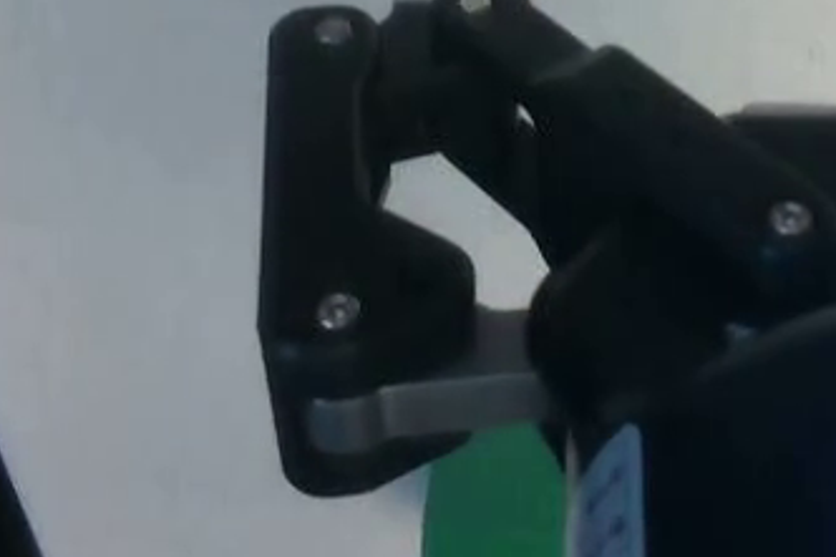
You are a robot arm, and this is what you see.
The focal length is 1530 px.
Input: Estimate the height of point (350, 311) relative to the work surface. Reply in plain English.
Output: It's 24.7 cm up.
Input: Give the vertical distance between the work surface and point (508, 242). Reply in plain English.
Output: Its height is 0.0 cm.
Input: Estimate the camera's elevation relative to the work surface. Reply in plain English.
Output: It's 34.3 cm up.
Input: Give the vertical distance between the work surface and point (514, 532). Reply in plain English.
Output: Its height is 4.8 cm.
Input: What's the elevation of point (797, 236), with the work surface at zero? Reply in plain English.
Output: It's 24.7 cm up.
